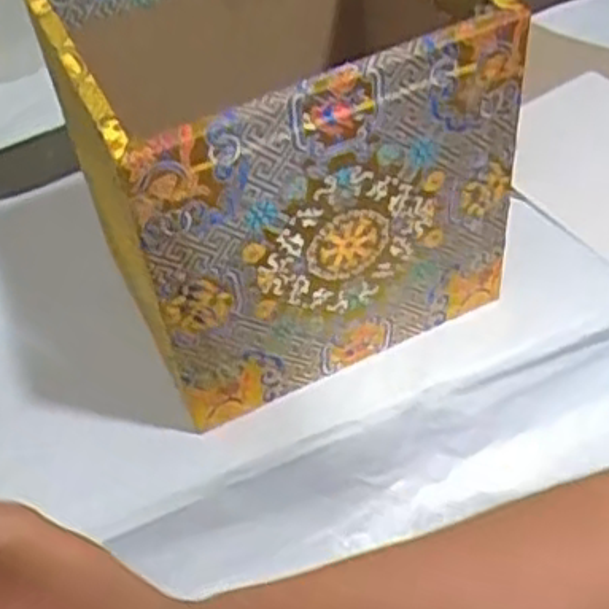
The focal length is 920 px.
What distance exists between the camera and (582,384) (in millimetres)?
517

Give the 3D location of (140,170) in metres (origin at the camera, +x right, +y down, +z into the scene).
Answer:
(-0.061, -0.050, 0.343)

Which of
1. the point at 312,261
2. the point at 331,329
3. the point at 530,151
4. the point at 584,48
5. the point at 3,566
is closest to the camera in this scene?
the point at 3,566

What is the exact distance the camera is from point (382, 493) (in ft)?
1.595

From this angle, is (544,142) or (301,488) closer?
(301,488)

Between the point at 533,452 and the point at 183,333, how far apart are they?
8.46 inches

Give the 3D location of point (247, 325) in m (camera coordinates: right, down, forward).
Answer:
(-0.027, 0.010, 0.431)

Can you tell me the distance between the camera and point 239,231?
0.386 m

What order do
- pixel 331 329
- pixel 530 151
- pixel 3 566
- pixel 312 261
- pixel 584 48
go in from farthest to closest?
1. pixel 584 48
2. pixel 530 151
3. pixel 331 329
4. pixel 312 261
5. pixel 3 566

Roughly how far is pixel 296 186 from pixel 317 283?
6.5cm

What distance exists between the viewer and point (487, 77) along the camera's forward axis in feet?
1.288

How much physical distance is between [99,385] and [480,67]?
268 millimetres

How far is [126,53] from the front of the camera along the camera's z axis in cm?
45.7

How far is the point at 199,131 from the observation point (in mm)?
344

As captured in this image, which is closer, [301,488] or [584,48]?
[301,488]

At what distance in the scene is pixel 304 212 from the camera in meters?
0.397

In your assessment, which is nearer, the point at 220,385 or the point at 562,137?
the point at 220,385

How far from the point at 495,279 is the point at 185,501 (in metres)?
0.202

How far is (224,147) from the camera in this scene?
1.159ft

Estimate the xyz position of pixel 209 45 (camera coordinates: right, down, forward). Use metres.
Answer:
(-0.050, -0.135, 0.474)

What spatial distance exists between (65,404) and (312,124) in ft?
0.721

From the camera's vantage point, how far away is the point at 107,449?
47.3 cm

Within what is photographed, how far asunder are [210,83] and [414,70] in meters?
0.154
